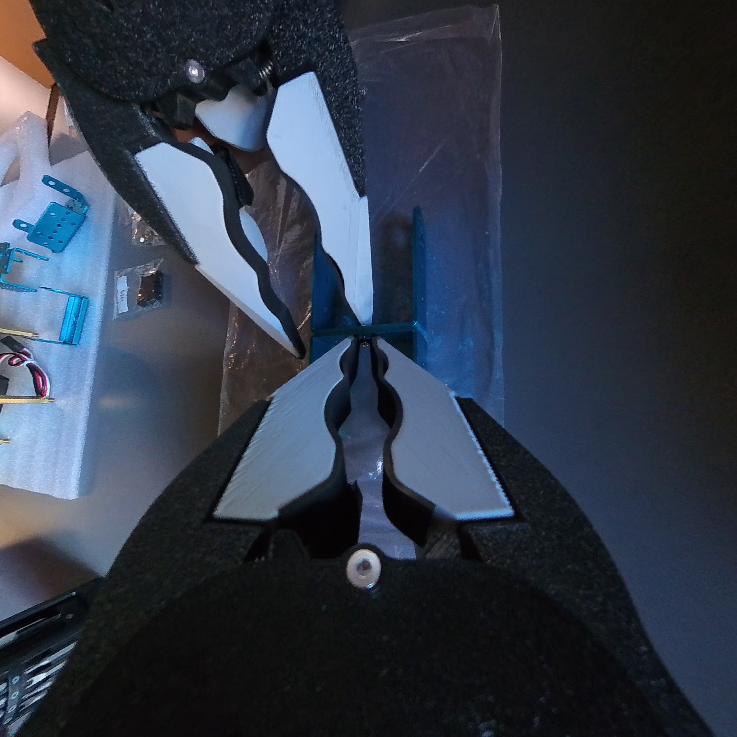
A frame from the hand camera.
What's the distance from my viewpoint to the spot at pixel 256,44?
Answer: 9.7 cm
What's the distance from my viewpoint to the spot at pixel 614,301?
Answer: 13.8 cm
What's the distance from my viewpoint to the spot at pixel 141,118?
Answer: 10.6 cm
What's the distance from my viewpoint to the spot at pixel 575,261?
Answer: 14.5 cm
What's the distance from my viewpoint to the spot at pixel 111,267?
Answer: 26.7 cm
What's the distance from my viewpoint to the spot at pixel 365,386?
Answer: 17.4 cm
